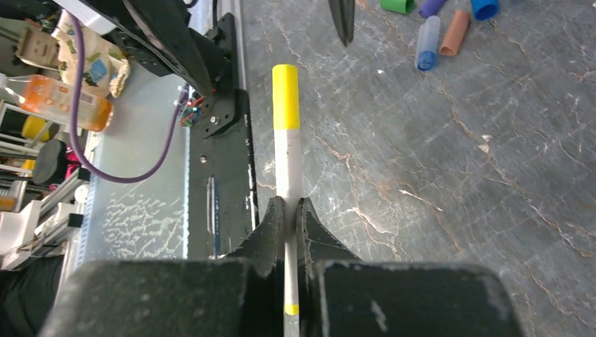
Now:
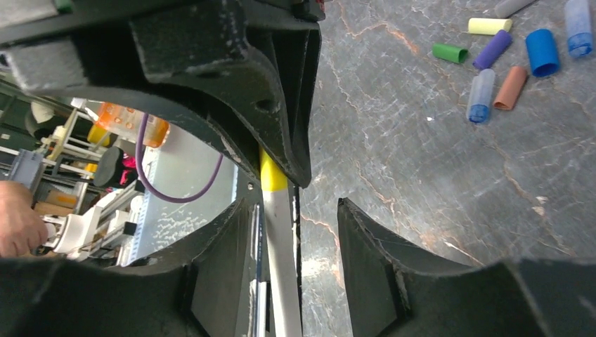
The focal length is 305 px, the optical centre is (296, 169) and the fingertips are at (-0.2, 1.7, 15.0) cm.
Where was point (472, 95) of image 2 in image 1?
[420, 44]
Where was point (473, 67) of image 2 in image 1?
[419, 16]
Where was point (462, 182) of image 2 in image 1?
[413, 130]
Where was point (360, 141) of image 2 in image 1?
[313, 101]
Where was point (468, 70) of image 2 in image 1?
[415, 20]
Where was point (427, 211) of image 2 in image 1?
[382, 162]
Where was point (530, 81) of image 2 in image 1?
[472, 25]
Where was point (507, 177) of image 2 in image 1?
[455, 120]
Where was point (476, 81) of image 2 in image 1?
[423, 28]
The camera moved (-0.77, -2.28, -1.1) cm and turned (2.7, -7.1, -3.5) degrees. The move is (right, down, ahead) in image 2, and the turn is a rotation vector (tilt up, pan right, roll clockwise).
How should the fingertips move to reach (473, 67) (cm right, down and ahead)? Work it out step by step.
Same point in image 1: (419, 16)
Lens distortion: small
With the camera's turn undone = (419, 16) rotated by (-2.7, 7.1, 3.5) degrees = (471, 34)
Parallax in y = 34 - 67 = -33 px
Pixels from centre = 34 - 169 = -135 px
Depth = (focal length * move down - pixels from centre * move ahead) / parallax = (305 * (-2.28) - (-135) * (-1.1)) / (-33) = (-695.4 - 148.5) / (-33) = -843.9 / (-33) = 25.6 cm
Right of the camera ~ 15.1 cm
Down from the camera ~ -8.6 cm
Offset = (right, down, depth) - fingertips = (15.1, -8.6, 25.6) - (-0.2, 1.7, 15.0) = (15.3, -10.3, 10.6) cm
Between the fingers? no
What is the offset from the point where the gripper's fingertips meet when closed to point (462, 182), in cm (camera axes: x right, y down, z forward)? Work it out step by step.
Same point in image 1: (413, 130)
Lens distortion: small
With the camera's turn undone = (413, 130) rotated by (-2.7, 7.1, 3.5) degrees = (460, 151)
Parallax in y = 151 - 182 = -31 px
Pixels from centre = 151 - 169 = -18 px
Depth = (focal length * move down - pixels from centre * move ahead) / parallax = (305 * (-2.28) - (-18) * (-1.1)) / (-31) = (-695.4 - 19.8) / (-31) = -715.2 / (-31) = 23.1 cm
Right of the camera = (x - centre x) * depth / focal length = (462 - 296) * 23.1 / 305 = 12.6 cm
Down from the camera = (y - centre y) * depth / focal length = (182 - 169) * 23.1 / 305 = 1.0 cm
Offset = (right, down, depth) - fingertips = (12.6, 1.0, 23.1) - (-0.2, 1.7, 15.0) = (12.8, -0.7, 8.1) cm
Between the fingers? no
